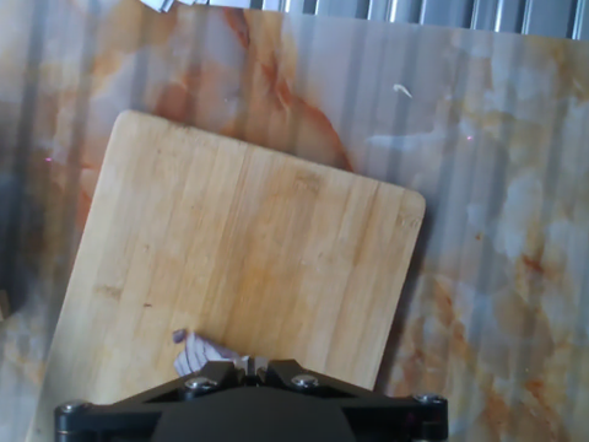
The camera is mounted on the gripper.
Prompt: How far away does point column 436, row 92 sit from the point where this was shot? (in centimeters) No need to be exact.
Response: 43 centimeters

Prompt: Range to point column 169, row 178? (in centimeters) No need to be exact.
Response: 40 centimeters

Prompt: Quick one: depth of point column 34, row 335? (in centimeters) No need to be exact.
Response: 41 centimeters

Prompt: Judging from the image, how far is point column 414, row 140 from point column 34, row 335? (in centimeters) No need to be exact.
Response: 32 centimeters

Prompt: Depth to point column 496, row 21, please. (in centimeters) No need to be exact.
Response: 43 centimeters

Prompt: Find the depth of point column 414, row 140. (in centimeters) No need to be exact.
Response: 43 centimeters

